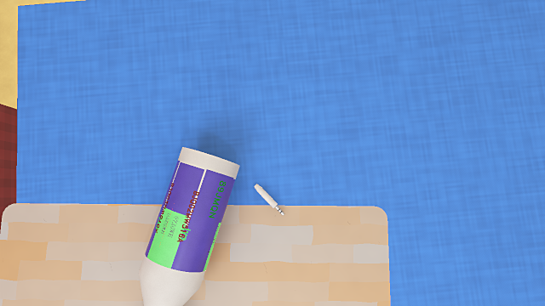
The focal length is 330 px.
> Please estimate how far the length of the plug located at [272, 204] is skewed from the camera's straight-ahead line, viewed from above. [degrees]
44 degrees
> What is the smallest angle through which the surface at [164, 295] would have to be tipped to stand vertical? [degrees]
60 degrees
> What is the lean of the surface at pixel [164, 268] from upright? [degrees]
87 degrees
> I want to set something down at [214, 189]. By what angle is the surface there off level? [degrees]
35 degrees
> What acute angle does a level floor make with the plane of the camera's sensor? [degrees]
7 degrees
